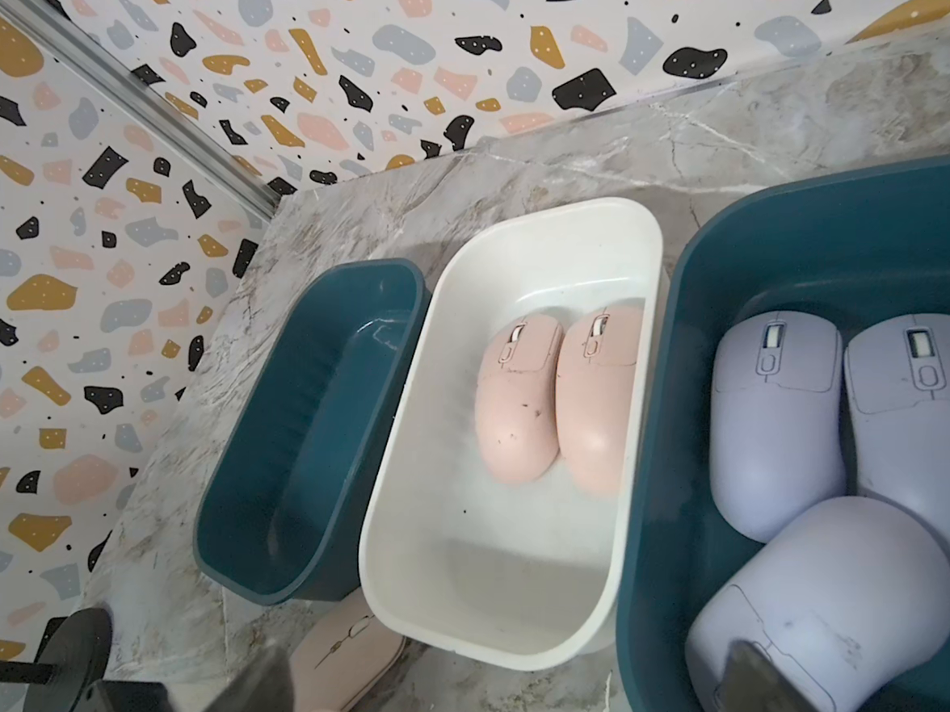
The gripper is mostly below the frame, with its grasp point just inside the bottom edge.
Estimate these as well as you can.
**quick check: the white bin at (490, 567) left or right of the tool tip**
Left, no doubt.

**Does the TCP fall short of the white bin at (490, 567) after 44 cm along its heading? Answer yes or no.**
No

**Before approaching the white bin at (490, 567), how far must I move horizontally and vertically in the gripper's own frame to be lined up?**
Move 13 mm left and 166 mm down.

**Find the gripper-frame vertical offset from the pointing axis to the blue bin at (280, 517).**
Move 223 mm down.

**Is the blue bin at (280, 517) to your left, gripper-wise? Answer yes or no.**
Yes

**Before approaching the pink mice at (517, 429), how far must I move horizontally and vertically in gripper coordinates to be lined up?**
Move 3 mm right and 94 mm down.

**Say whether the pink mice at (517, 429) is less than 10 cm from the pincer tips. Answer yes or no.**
No

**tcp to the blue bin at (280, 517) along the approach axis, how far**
Something like 291 mm.

